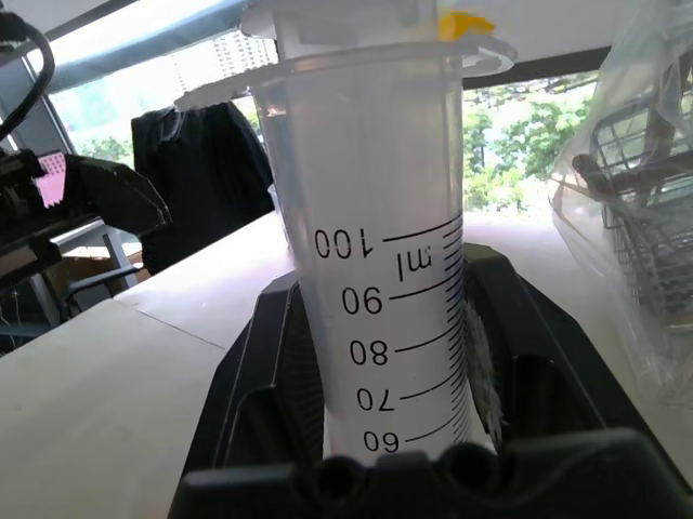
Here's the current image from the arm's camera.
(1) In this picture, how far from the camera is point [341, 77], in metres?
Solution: 0.062
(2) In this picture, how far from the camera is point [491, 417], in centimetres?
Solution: 7.2
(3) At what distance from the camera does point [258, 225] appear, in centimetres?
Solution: 81.2
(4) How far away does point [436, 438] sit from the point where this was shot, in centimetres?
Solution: 8.8
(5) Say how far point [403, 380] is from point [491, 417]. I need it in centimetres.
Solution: 1.7
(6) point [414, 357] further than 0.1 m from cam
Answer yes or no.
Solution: no
